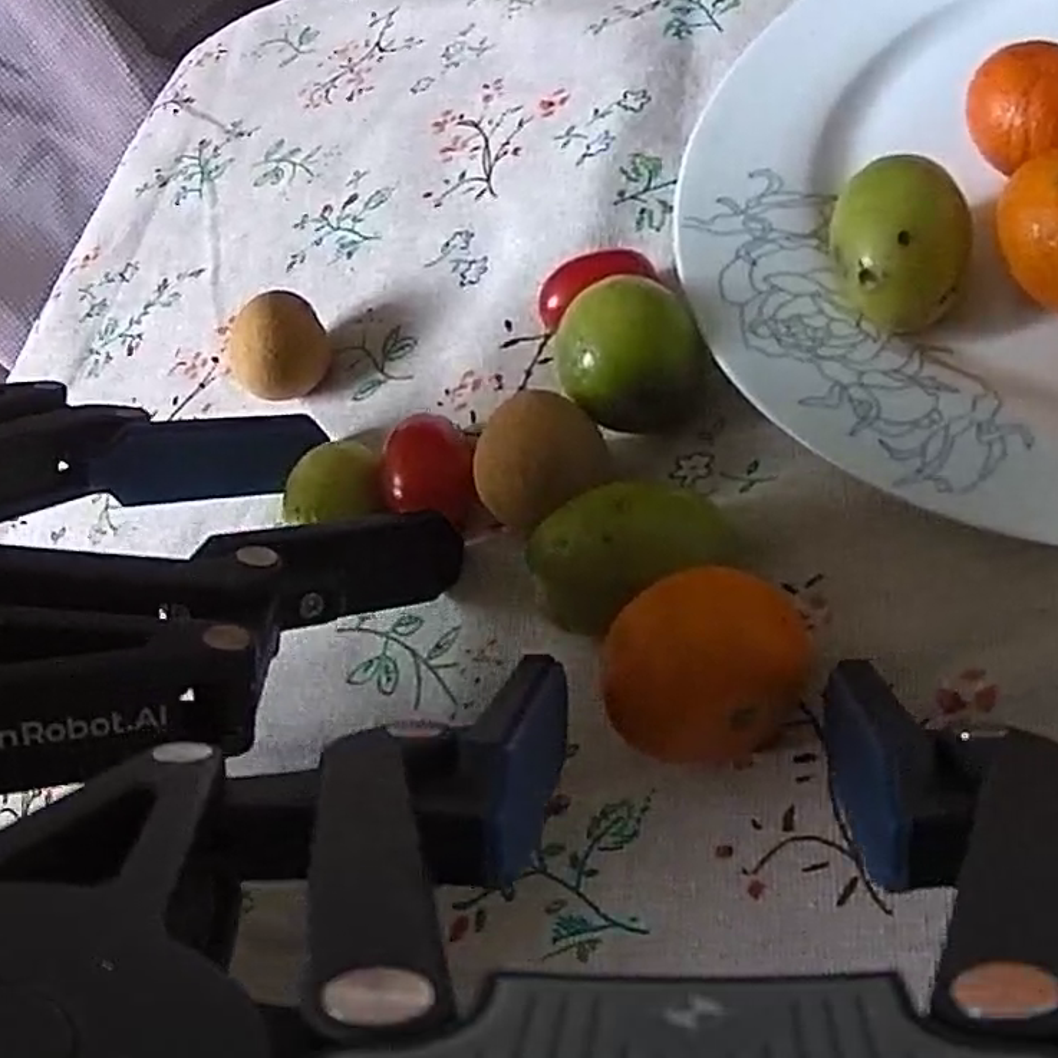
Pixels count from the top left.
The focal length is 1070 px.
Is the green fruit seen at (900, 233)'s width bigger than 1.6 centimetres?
Yes.
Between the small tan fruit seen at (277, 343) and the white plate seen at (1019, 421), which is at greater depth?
Between the small tan fruit seen at (277, 343) and the white plate seen at (1019, 421), the more distant from the lens is the small tan fruit.
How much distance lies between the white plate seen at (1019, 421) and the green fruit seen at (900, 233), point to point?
The white plate seen at (1019, 421) and the green fruit seen at (900, 233) are 4.1 centimetres apart.
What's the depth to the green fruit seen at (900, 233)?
The green fruit seen at (900, 233) has a depth from the camera of 19.2 centimetres.
